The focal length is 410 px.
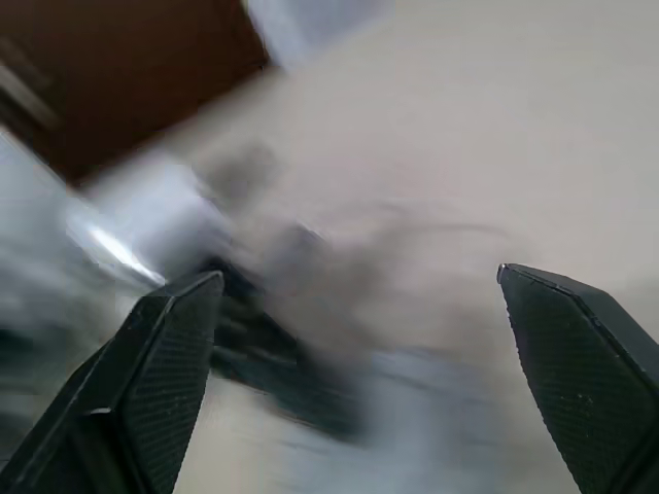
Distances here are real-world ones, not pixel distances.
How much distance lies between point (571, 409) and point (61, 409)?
84 millimetres

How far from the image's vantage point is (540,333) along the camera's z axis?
3.28 inches

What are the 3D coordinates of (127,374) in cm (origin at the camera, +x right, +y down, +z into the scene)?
(-3.0, 1.9, 6.0)

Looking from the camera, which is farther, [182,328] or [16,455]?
[182,328]

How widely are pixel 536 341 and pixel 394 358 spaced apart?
0.472ft

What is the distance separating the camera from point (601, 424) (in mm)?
65

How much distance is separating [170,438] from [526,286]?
78 mm

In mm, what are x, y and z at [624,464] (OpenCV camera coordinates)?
(45, 33, 60)

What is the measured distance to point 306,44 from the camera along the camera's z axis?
92.4 cm

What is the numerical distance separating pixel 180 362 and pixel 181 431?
13 millimetres

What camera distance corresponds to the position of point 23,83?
0.93 meters

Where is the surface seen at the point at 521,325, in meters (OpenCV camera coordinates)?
(0.045, 0.018, 0.092)

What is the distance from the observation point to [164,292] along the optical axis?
0.08 m

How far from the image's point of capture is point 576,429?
0.07 meters

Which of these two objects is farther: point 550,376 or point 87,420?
point 550,376

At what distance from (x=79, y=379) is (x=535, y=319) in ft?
0.28

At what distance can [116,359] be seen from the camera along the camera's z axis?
0.06 m

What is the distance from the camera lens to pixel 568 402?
7.3 cm

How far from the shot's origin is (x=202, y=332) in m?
0.09
